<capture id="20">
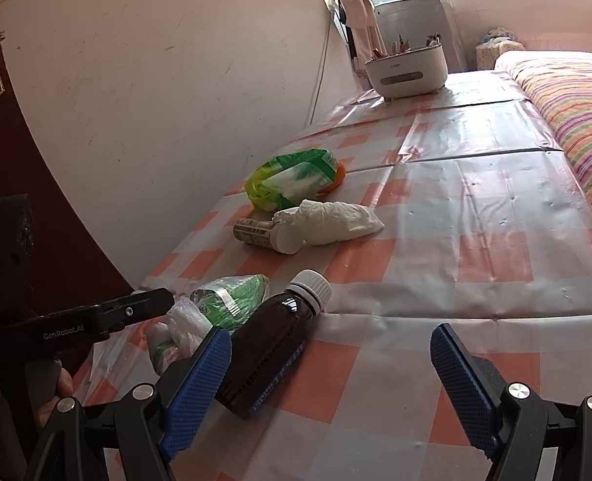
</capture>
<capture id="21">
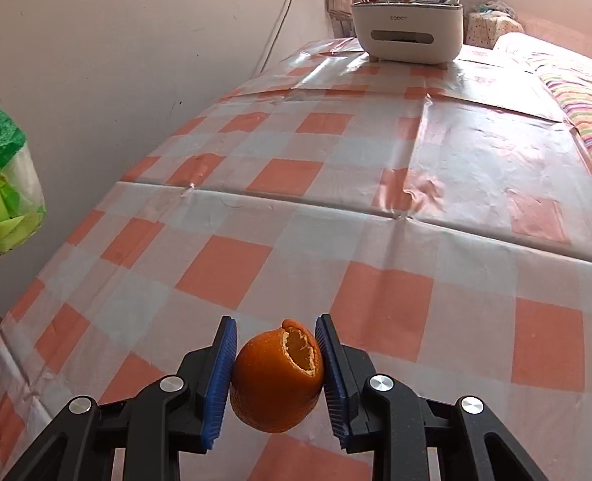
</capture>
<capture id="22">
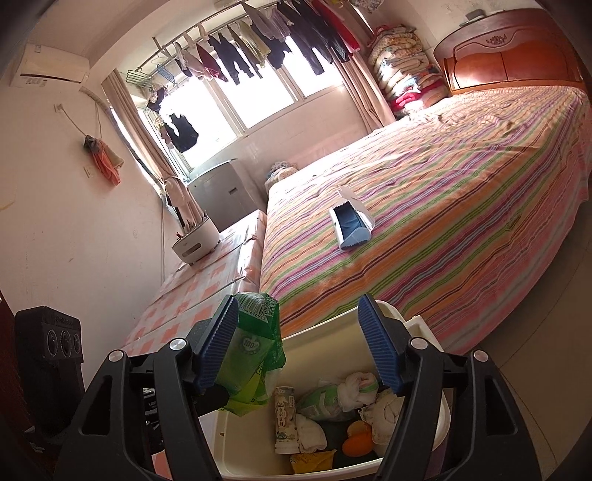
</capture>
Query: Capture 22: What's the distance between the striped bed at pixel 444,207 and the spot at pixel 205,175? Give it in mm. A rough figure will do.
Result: About 2223 millimetres, straight-line.
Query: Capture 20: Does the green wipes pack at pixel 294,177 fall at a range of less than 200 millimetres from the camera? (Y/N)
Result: N
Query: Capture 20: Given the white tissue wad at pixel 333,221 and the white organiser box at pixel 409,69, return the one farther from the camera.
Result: The white organiser box, I'd say.
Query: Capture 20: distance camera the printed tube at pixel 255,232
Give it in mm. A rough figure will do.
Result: It's roughly 332 millimetres from the lens.
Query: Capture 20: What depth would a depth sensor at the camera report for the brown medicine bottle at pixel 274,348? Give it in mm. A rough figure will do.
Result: Looks like 180 millimetres.
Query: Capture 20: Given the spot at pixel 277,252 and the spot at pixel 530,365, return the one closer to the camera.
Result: Looks like the spot at pixel 530,365.
